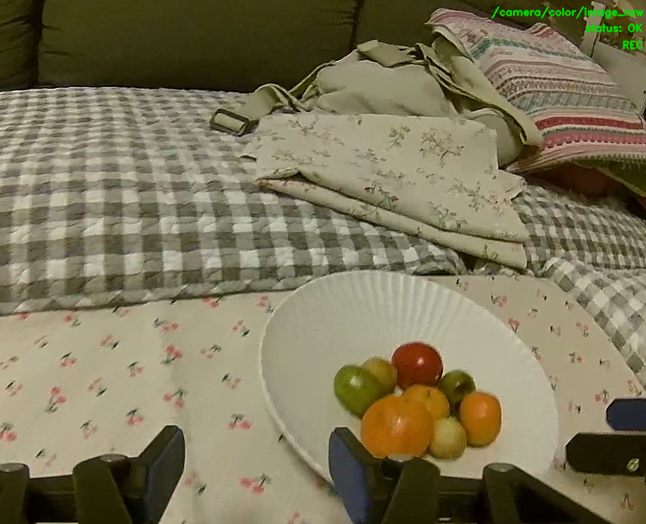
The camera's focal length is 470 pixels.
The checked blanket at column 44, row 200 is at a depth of 33.2 cm.
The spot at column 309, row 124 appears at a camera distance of 57.1 cm.
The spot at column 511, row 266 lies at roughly 46.9 cm from the camera.
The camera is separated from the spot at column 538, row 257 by 50.5 cm.
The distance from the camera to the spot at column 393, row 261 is 41.9 cm.
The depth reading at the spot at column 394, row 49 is 74.6 cm.
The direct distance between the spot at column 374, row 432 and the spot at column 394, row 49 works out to 69.0 cm.
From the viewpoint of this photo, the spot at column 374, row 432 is 24.7 cm away.
